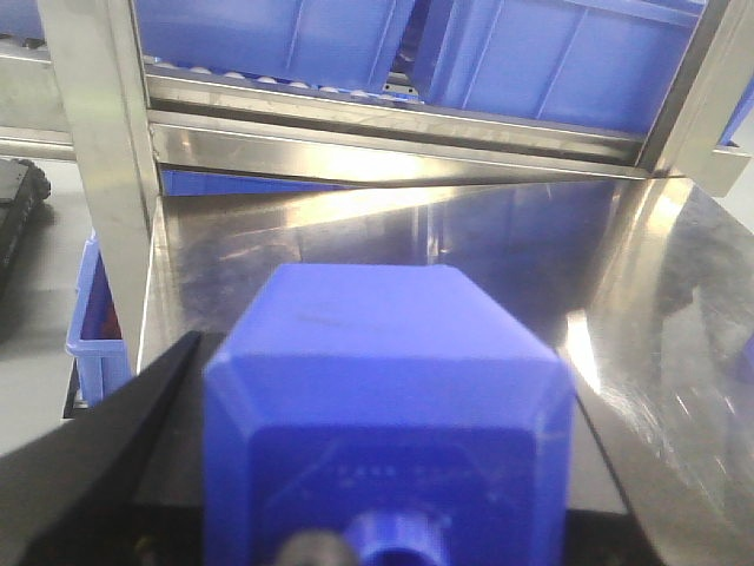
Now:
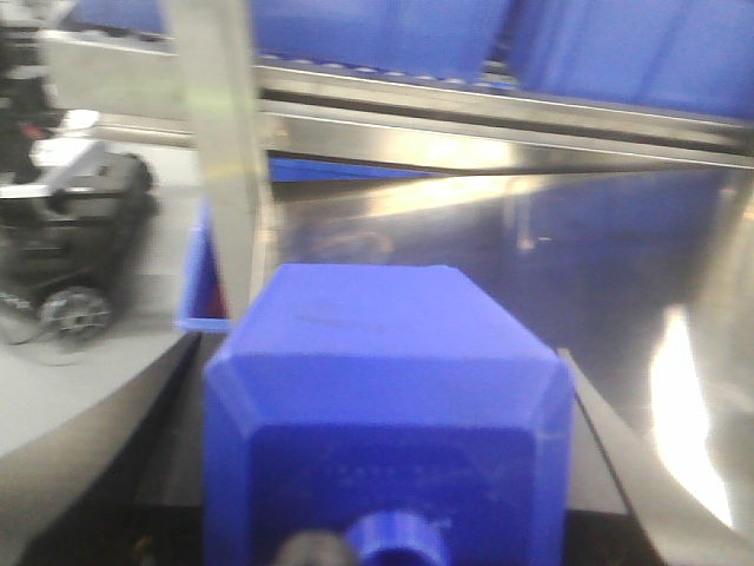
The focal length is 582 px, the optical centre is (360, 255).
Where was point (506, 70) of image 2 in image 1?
[408, 82]
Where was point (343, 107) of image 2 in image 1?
[243, 118]
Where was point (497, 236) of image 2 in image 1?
[406, 248]
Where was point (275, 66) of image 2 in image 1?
[167, 74]
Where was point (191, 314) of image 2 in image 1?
[80, 335]
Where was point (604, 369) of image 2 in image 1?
hidden
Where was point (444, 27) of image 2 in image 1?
[346, 38]
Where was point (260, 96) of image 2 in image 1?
[152, 106]
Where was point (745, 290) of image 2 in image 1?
[631, 297]
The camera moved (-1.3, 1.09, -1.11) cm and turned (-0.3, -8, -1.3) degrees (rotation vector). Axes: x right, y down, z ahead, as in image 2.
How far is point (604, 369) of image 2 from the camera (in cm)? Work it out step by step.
Same point in image 1: hidden, so can't triangulate
Depth ≈ 41.7 cm
